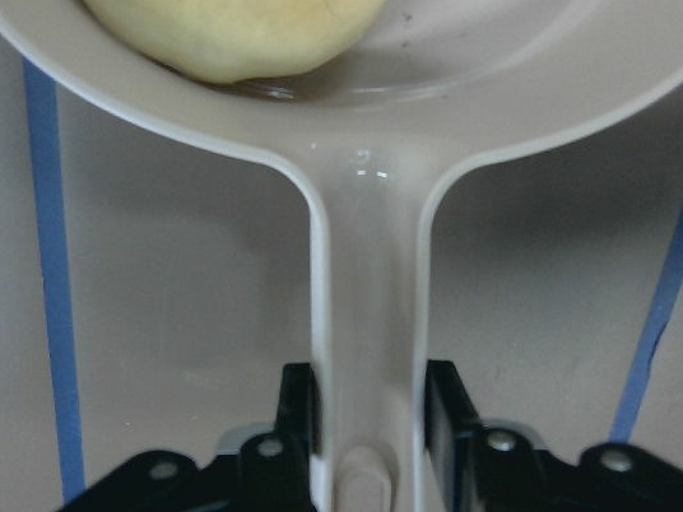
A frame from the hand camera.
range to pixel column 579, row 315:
25 centimetres
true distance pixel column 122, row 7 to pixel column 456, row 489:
15 centimetres
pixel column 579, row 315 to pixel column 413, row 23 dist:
13 centimetres
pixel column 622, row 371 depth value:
26 centimetres
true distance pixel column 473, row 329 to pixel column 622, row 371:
7 centimetres
